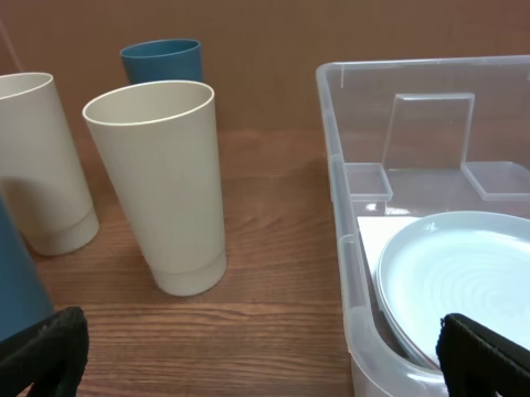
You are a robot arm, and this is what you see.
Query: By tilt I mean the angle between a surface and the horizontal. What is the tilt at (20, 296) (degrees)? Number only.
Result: 86
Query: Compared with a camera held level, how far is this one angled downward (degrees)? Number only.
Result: 34
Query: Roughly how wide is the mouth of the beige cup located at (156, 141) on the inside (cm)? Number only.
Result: 8.2
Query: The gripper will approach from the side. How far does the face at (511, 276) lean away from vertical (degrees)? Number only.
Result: 85
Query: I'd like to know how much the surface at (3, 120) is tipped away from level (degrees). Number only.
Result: 85
